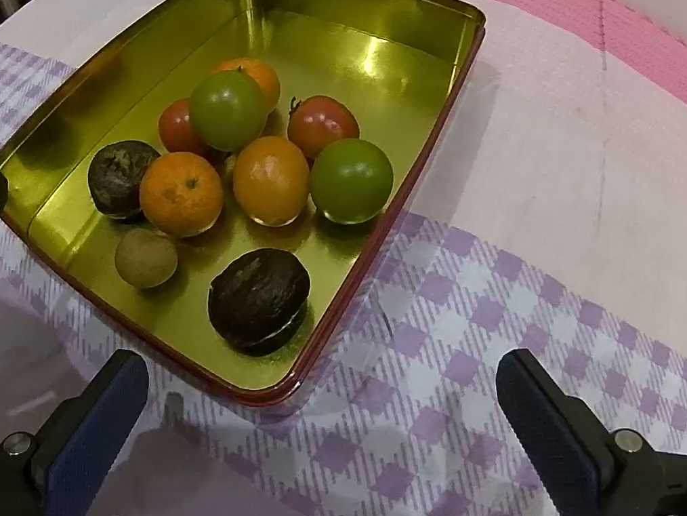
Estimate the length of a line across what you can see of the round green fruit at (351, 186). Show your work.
Physical size ~ 3.6 cm
Opposite edges: (351, 138), (351, 224)
Size in the image = 224 - 138 = 86 px
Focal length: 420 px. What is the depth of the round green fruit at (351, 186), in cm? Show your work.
Depth = focal length * physical size / size in the image = 420 * 3.6 / 86 = 17.6 cm
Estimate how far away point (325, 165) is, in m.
0.170
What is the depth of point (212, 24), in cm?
25.5
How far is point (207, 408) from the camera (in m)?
0.147
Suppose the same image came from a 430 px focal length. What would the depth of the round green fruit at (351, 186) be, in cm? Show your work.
Depth = focal length * physical size / size in the image = 430 * 3.6 / 86 = 18.0 cm
